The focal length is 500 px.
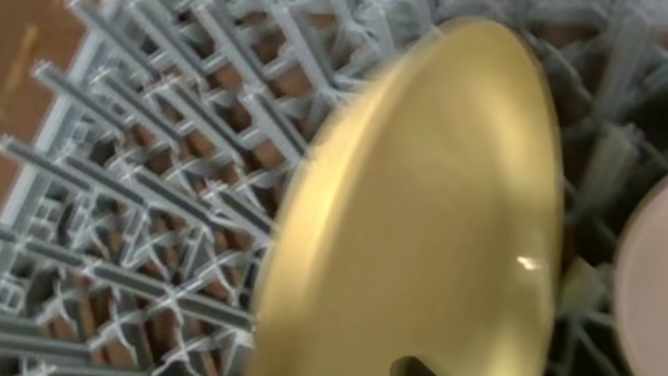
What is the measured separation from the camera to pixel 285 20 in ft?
1.138

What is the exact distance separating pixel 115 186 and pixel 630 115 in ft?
0.974

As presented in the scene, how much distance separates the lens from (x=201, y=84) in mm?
355

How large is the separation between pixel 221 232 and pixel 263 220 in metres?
0.033

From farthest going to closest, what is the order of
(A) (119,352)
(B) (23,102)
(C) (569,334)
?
(B) (23,102), (A) (119,352), (C) (569,334)

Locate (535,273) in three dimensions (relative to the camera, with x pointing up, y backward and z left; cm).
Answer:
(-3.6, -21.7, -8.4)

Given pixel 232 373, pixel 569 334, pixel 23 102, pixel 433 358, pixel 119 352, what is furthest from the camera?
pixel 23 102

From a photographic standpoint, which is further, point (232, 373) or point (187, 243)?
point (187, 243)

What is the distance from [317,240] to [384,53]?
0.816 ft

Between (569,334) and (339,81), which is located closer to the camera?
(569,334)

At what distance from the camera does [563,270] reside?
0.258 meters

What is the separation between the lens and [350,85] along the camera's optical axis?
322 millimetres

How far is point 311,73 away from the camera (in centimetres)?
32.8

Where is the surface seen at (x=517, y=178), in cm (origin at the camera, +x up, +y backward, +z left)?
(0.3, -20.1, -7.0)

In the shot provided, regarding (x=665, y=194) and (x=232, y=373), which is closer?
(x=665, y=194)

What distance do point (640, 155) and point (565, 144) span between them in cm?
3.4

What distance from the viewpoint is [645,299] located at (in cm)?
19.3

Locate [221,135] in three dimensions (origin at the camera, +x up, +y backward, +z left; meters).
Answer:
(0.034, -0.326, 0.074)

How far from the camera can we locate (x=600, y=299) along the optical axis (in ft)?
0.790

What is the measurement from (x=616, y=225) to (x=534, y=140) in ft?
0.315

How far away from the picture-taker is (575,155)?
27.6cm

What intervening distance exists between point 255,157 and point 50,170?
0.135m

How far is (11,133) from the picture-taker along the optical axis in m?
0.427
